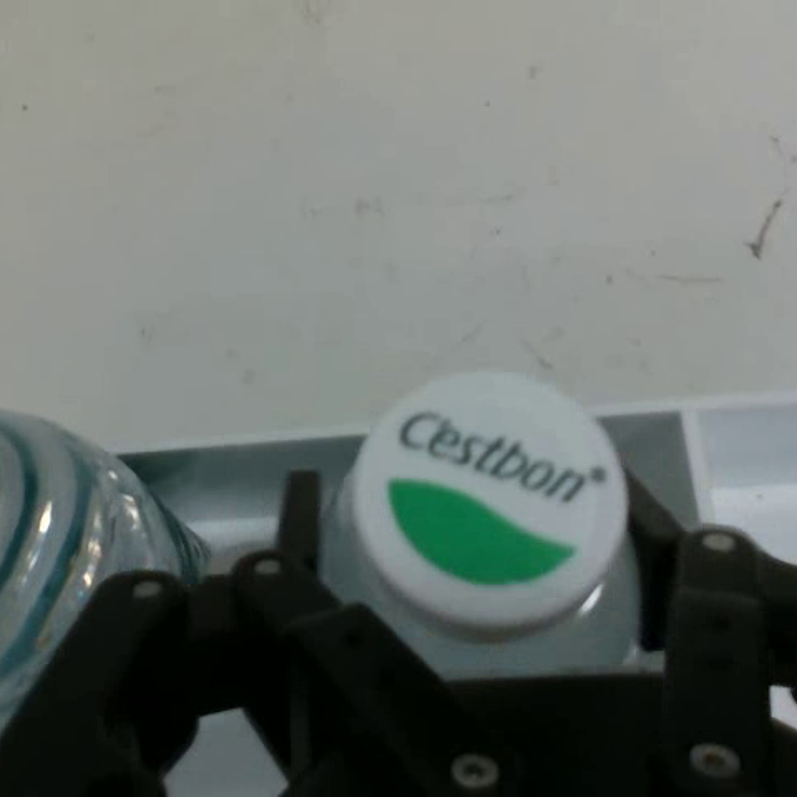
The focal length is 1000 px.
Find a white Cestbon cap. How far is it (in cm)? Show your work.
Position in the image: (487, 510)
Edges: (372, 430), (605, 573)
Apparent span = √((605 − 372)² + (573 − 430)²) = 273 px
Actual span ≈ 3.9 cm
Distance from the camera = focal length × actual span / apparent span = 1000 × 3.9 / 273 = 14.3 cm
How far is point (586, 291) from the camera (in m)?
0.325
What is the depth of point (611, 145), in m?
0.340
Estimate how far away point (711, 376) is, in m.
0.311
